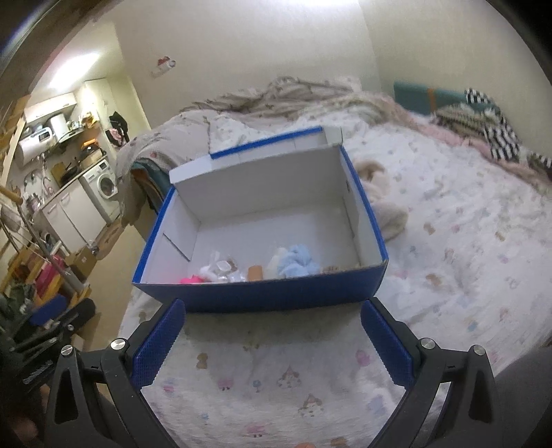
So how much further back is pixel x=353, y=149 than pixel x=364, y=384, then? About 20.5 in further away.
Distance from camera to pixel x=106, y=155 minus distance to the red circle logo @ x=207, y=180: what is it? I can't find the red circle logo in this picture.
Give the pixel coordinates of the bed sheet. x=276, y=379
